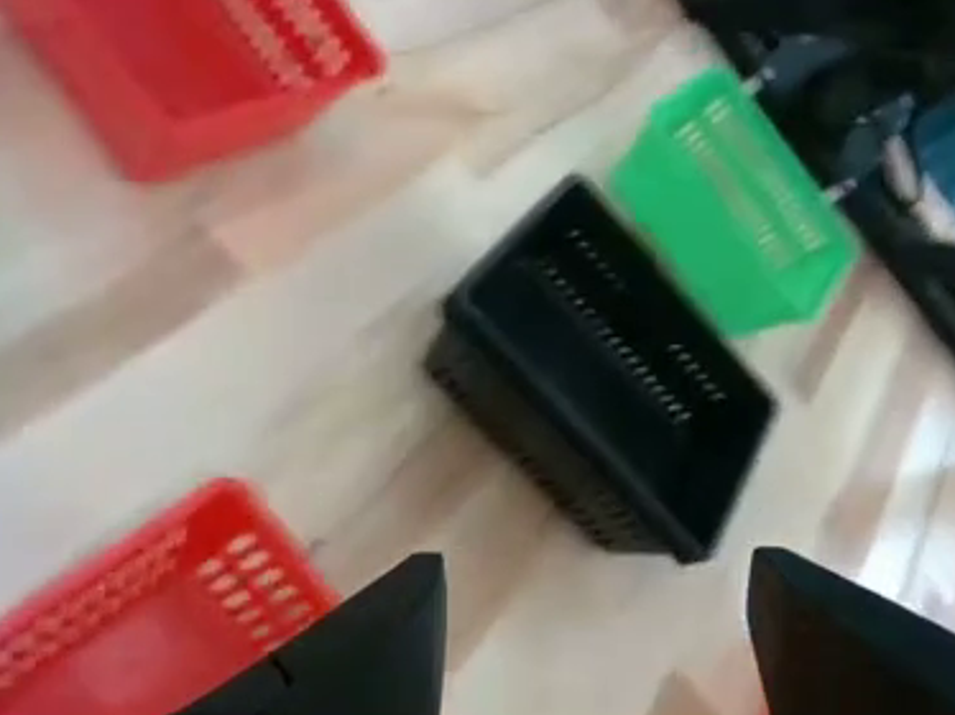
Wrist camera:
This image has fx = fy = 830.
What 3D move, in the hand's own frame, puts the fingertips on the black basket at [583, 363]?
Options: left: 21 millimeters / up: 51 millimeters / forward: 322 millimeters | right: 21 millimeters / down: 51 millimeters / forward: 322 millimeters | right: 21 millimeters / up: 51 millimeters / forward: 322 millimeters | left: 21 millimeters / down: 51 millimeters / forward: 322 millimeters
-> right: 21 millimeters / down: 51 millimeters / forward: 322 millimeters
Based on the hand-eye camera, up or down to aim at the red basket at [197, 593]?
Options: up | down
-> down
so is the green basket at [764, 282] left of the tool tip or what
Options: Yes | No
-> No
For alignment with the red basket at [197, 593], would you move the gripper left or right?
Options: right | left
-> left
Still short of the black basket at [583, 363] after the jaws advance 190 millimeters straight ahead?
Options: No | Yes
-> Yes
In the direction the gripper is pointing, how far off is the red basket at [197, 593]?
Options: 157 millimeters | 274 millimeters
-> 157 millimeters
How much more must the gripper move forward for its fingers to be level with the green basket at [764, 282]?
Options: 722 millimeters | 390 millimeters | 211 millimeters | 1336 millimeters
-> 390 millimeters
